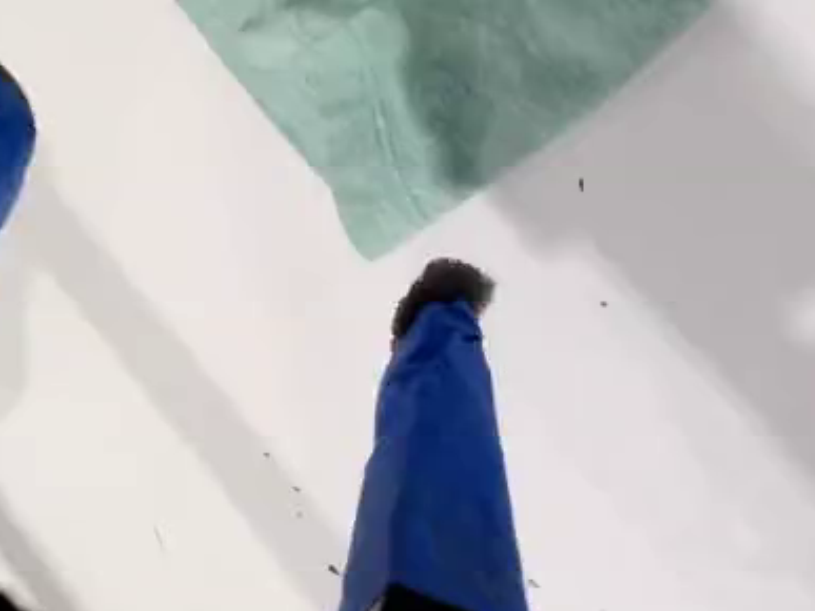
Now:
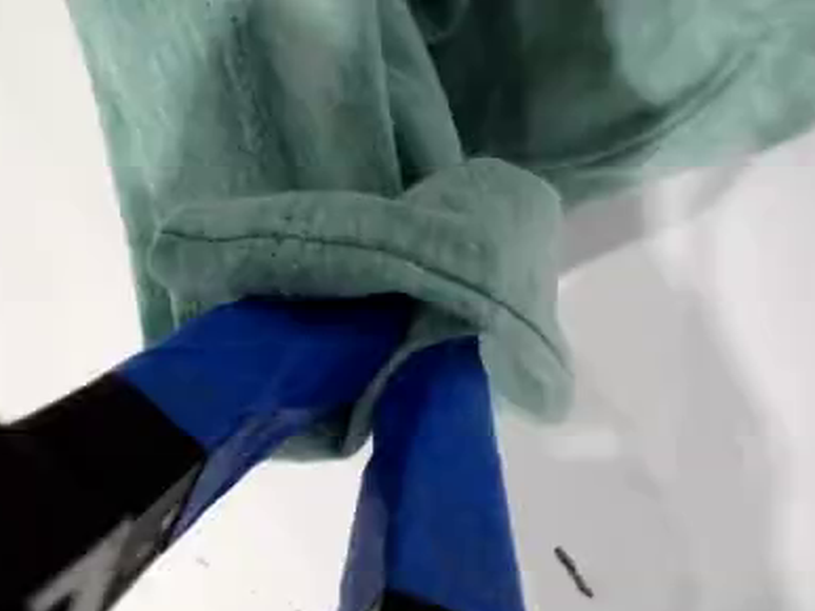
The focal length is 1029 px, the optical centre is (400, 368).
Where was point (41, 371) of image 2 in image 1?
[332, 456]
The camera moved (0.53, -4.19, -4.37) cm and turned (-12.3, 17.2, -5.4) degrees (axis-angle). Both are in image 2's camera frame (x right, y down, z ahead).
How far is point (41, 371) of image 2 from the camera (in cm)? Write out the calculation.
Same point in image 1: (332, 456)
Lens distortion: small
Without the rotation = (332, 456) rotated by (12.3, -17.2, 5.4) degrees = (5, 208)
Shift in y = 208 - 371 = -163 px
Pixels from centre = 208 - 368 = -160 px
Depth = (focal length * move down - pixels from centre * move ahead) / shift = (1029 * (-4.19) - (-160) * (-4.37)) / (-163) = (-4311.51 - 699.2) / (-163) = -5010.71 / (-163) = 30.7 cm
